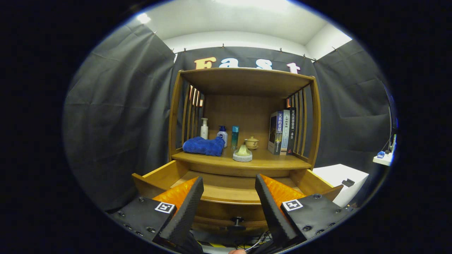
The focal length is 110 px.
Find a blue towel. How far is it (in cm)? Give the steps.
Position in the image: (196, 145)
Edge pixels: (184, 142), (223, 147)
Size in pixels = √((223 - 184)² + (147 - 142)²) = 39 px
Physical size ≈ 16.9 cm
Depth = focal length · physical size / size in pixels = 110 · 16.9 / 39 = 47.7 cm
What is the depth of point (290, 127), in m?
0.496
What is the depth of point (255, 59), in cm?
112.2
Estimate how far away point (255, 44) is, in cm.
113.2
